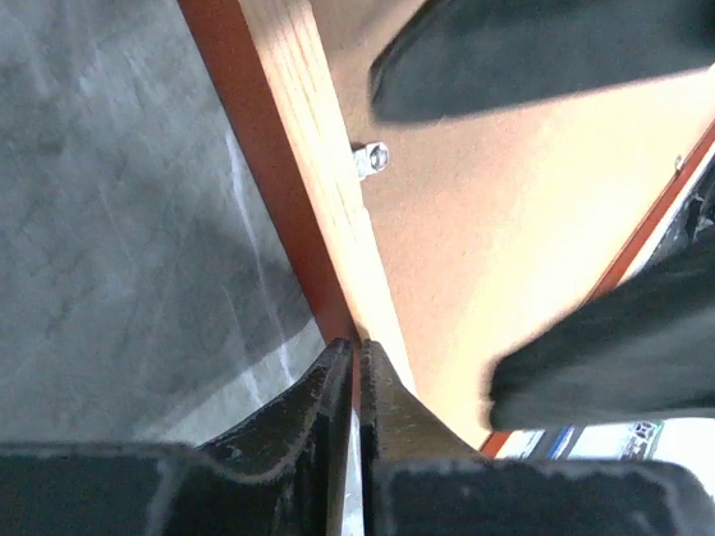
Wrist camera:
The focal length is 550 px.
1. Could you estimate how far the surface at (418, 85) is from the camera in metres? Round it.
about 0.10 meters
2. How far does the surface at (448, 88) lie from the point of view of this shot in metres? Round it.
about 0.10 meters
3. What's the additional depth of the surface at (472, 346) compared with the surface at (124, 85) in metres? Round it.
about 0.13 meters
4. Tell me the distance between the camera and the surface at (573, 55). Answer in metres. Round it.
about 0.10 meters
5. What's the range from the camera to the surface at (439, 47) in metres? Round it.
about 0.10 meters
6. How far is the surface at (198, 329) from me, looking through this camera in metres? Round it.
about 0.13 meters
